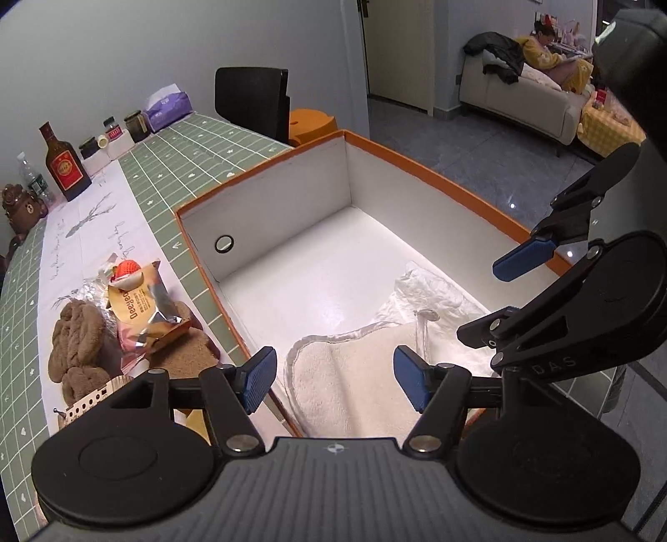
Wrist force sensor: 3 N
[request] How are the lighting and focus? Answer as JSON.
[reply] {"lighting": "adequate indoor light", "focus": "mostly sharp"}
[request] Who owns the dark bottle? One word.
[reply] Unknown
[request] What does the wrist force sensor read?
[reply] It reads 3 N.
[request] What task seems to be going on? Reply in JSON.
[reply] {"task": "handling white cloths in an open box", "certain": false}
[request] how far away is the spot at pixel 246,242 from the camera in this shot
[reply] 35.2 cm
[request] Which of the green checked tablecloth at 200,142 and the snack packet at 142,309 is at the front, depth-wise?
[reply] The snack packet
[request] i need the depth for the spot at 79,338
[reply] 25.4 cm
